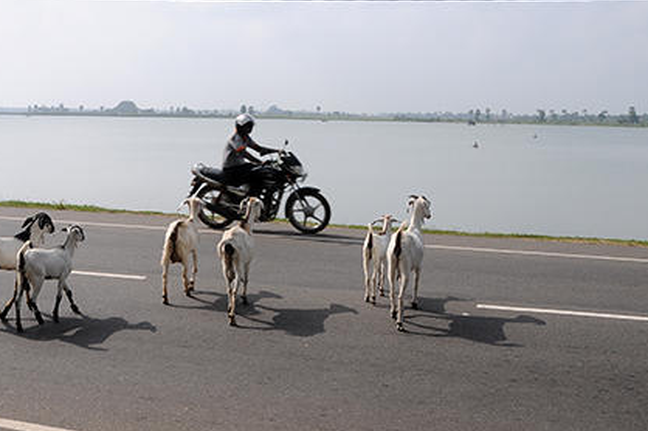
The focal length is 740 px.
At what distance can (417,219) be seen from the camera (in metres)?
10.1

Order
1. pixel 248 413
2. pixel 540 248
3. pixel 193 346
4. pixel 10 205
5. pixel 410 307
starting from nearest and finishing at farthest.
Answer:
pixel 248 413
pixel 193 346
pixel 410 307
pixel 540 248
pixel 10 205

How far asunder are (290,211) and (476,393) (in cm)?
935

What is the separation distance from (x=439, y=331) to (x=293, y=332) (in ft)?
5.40

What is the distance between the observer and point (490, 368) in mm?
7282

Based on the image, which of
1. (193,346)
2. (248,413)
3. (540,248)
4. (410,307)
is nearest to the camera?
(248,413)

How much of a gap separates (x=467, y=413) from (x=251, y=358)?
2.19 m

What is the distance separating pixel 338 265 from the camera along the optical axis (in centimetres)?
1203

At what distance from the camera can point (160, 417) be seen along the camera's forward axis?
583cm

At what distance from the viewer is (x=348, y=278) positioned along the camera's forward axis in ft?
36.4

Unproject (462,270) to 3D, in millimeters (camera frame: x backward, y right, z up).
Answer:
(-11799, 2158, -855)

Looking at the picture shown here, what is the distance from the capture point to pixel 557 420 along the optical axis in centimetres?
610

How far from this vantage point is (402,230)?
910 centimetres

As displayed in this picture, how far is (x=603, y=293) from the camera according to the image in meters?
10.5

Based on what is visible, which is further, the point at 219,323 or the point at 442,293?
the point at 442,293

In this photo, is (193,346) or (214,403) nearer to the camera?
(214,403)

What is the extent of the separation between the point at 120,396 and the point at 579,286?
23.4 feet

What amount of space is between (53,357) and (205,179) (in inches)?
341

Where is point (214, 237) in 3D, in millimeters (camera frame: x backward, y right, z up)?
(-14778, -2210, -456)

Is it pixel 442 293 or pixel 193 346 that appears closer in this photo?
pixel 193 346

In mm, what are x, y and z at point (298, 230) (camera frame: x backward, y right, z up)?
(-15764, -557, -313)

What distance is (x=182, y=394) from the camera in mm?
6321

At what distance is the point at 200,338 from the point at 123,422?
7.26 feet
